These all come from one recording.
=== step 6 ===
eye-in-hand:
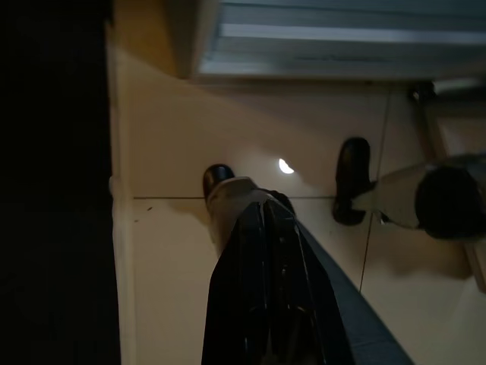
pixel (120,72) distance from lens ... 54.4 cm.
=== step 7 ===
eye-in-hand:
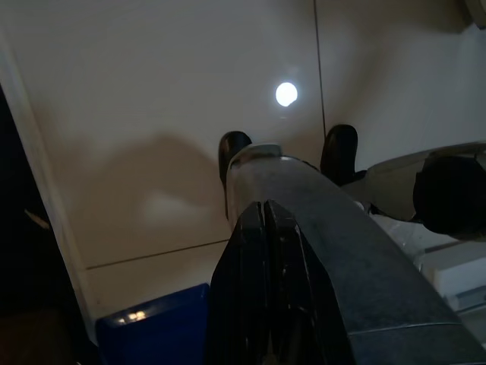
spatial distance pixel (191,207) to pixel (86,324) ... 33.3 cm.
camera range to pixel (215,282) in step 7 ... 7.5 cm.
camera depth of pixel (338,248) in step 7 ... 11.9 cm.
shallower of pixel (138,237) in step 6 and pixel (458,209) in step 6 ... Pixel (458,209) in step 6.
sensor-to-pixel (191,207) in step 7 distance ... 62.5 cm.
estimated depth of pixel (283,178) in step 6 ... 65.2 cm.
